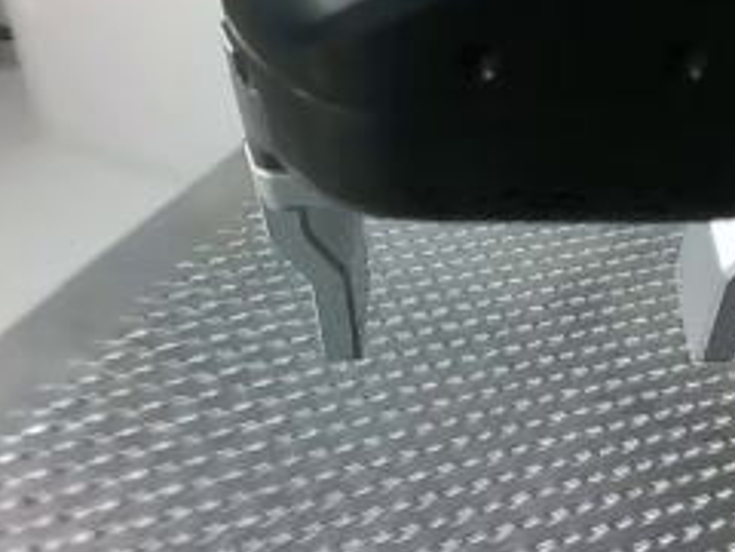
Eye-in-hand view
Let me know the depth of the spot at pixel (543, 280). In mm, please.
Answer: The depth is 575 mm.
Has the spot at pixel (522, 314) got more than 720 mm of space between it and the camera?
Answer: no
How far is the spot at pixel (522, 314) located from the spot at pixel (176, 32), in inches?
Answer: Just about 49.9 in.
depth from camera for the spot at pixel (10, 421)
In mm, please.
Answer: It's roughly 483 mm from the lens.
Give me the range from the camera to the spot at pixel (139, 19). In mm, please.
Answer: Approximately 1686 mm.
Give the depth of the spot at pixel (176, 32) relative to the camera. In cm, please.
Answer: I'd say 166.0 cm.
